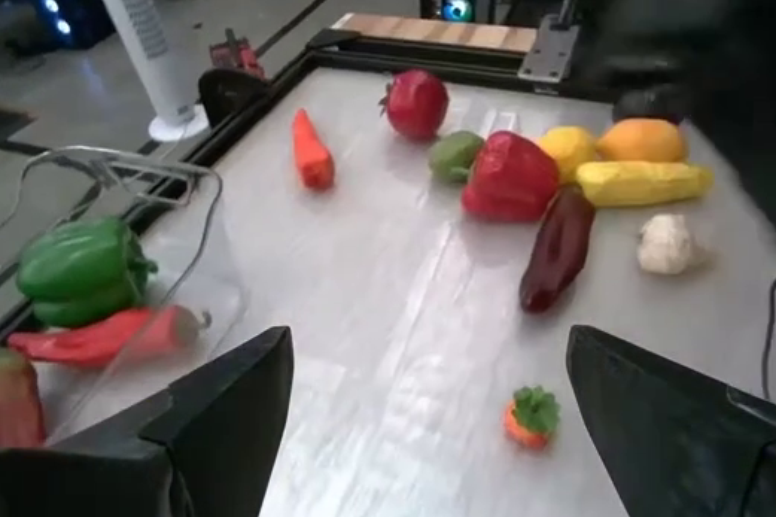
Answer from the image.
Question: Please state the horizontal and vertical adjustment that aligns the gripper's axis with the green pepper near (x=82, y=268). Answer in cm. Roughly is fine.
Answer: Left by 23 cm and down by 6 cm.

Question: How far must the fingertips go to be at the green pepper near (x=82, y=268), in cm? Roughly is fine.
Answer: About 32 cm.

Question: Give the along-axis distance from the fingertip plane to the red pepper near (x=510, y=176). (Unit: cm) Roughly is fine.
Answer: About 29 cm.

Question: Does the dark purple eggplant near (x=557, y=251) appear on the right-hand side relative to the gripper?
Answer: Yep.

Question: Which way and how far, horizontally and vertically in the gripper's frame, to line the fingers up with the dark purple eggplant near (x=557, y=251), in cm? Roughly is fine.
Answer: Right by 12 cm and down by 6 cm.

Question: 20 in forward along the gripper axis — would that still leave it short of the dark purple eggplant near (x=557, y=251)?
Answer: Nope.

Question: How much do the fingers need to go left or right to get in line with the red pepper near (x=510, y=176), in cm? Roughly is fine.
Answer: Right by 9 cm.

